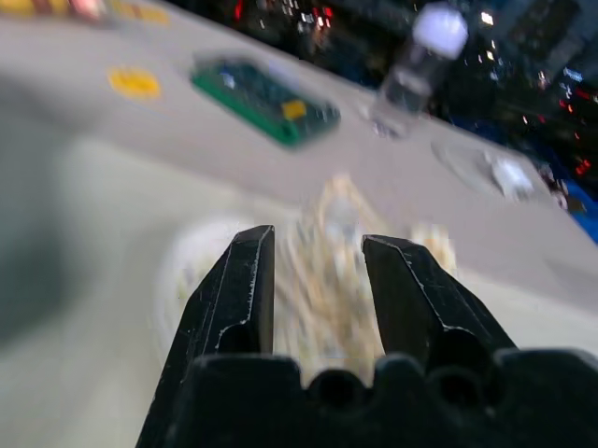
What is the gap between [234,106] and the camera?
383mm

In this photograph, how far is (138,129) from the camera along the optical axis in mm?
303

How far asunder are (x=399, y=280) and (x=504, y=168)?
55.9 centimetres

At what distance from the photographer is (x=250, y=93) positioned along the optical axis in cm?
39.5

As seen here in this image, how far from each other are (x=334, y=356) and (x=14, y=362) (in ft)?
0.434

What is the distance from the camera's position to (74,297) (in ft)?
0.574

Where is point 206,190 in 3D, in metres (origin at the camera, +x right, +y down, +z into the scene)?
(-0.065, -0.025, 0.276)

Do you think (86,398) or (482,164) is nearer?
(86,398)

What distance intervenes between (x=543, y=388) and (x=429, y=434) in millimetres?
20

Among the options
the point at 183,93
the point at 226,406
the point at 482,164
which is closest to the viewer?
the point at 226,406

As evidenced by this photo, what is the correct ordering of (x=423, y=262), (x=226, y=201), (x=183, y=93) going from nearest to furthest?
(x=423, y=262) → (x=226, y=201) → (x=183, y=93)

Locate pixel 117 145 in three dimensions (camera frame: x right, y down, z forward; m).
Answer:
(-0.133, -0.059, 0.276)

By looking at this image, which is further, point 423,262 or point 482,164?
point 482,164

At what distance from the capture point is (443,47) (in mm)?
415

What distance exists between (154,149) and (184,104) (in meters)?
0.097

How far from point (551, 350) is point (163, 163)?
27.1 centimetres

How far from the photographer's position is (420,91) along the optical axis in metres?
0.457

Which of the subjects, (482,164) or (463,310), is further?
(482,164)

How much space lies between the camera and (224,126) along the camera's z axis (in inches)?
14.29

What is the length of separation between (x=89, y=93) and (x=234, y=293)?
0.324m

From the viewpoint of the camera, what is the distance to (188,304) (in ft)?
0.228

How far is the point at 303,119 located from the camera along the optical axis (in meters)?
0.398

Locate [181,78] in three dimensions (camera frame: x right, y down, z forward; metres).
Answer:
(-0.125, -0.161, 0.406)
